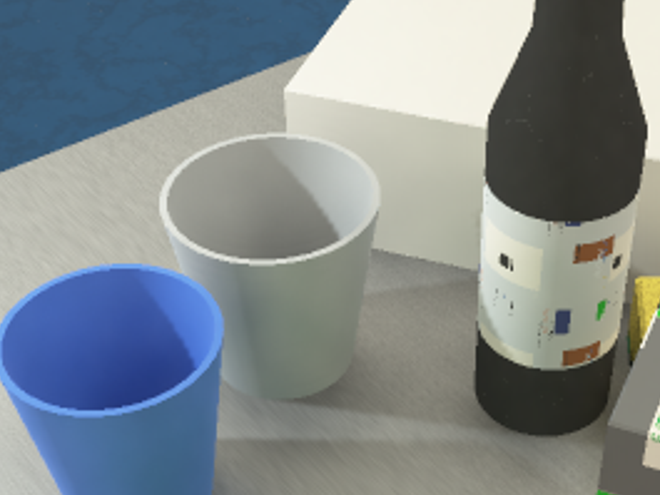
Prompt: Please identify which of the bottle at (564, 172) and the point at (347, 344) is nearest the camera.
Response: The bottle at (564, 172)

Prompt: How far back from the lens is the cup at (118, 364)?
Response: 21.4in

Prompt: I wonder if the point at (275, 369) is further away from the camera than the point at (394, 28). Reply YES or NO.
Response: NO

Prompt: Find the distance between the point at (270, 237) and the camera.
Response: 24.0in

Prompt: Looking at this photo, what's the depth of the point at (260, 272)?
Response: 20.5in

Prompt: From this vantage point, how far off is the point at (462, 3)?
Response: 26.8in

